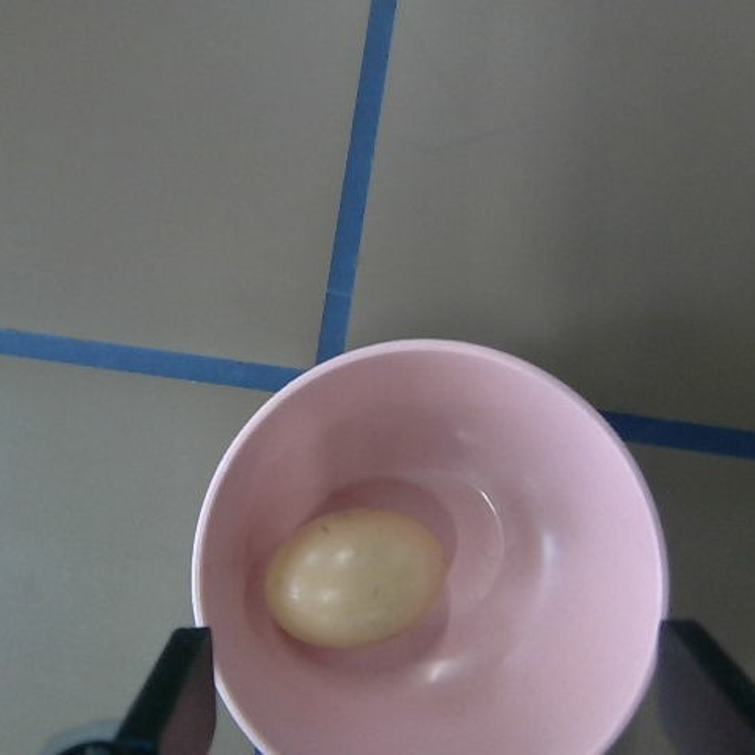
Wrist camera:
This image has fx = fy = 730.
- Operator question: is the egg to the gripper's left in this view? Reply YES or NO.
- YES
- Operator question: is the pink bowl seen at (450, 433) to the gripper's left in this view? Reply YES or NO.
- NO
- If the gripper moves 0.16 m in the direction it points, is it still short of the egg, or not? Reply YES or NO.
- NO
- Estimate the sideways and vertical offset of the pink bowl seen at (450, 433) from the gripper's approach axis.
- right: 0.015 m, up: 0.029 m
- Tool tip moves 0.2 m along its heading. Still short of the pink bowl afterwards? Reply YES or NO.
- NO
